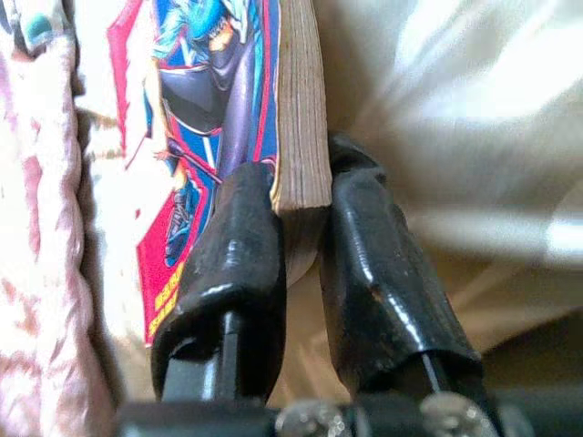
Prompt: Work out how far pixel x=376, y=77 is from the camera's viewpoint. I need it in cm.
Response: About 10.9 centimetres.

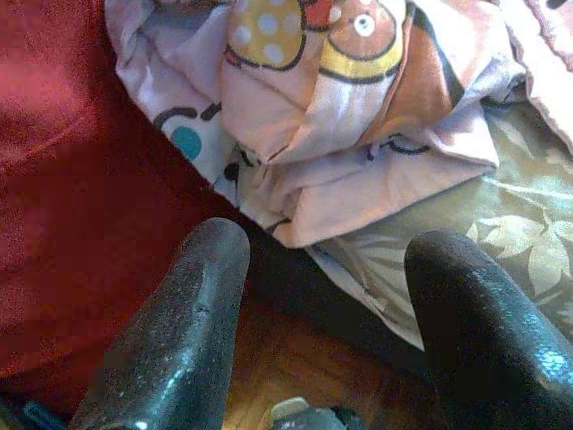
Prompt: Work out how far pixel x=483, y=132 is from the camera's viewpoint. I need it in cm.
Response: About 29.0 centimetres.

